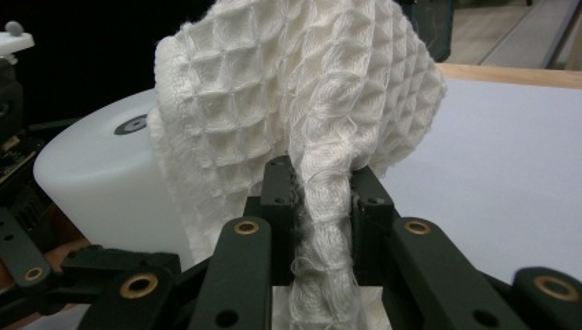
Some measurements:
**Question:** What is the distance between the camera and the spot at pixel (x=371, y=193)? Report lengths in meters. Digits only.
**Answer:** 0.080

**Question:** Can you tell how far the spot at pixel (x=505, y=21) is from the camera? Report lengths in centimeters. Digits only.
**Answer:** 222.2

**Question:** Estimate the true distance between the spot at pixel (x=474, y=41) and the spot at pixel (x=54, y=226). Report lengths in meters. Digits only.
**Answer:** 2.507

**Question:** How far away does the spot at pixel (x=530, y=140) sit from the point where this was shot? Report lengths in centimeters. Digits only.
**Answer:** 26.7

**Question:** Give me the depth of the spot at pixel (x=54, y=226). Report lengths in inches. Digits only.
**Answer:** 5.8

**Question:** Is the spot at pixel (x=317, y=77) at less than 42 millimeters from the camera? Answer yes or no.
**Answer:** No

